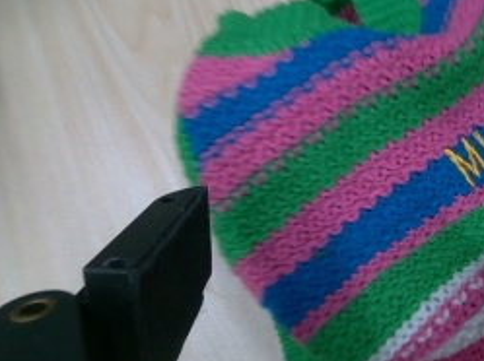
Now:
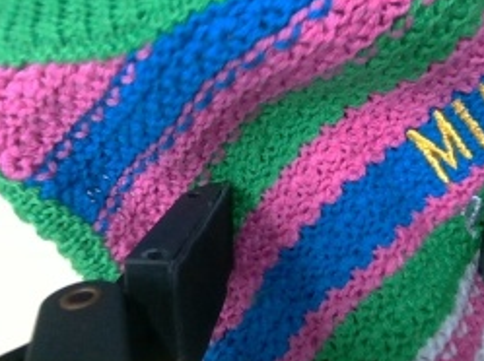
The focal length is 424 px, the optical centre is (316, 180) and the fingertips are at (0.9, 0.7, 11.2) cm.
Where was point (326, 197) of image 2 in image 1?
[381, 192]
